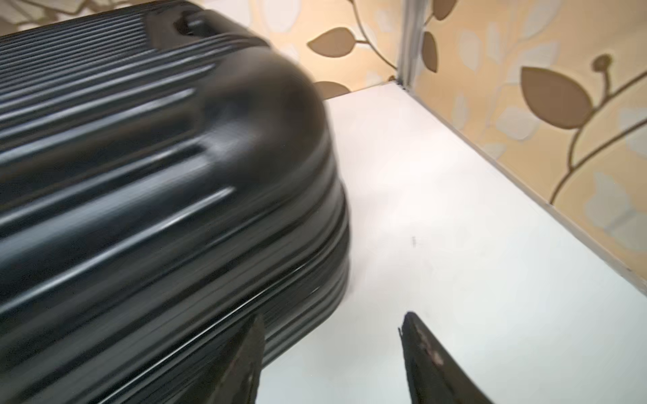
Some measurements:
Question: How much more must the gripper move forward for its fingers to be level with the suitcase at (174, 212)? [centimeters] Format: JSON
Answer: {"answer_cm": 1.3}

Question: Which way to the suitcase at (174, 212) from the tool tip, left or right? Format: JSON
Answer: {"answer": "left"}

